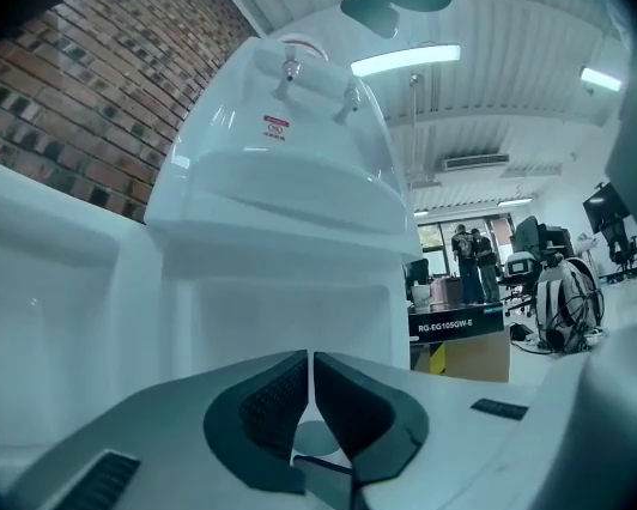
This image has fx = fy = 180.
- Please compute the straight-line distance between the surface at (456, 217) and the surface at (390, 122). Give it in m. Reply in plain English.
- Somewhere around 3.94 meters.
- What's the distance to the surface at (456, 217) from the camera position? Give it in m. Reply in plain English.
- About 4.61 meters.
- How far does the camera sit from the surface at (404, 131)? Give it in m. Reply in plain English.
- 2.30 meters from the camera.
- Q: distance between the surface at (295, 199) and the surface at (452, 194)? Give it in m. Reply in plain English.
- It's about 5.46 meters.
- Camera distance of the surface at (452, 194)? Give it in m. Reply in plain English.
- Somewhere near 4.01 meters.
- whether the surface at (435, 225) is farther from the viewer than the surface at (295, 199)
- Yes
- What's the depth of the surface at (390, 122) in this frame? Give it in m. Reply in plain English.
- Somewhere near 2.25 meters.
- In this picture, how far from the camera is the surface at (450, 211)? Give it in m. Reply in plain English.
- The camera is 4.58 meters from the surface at (450, 211).
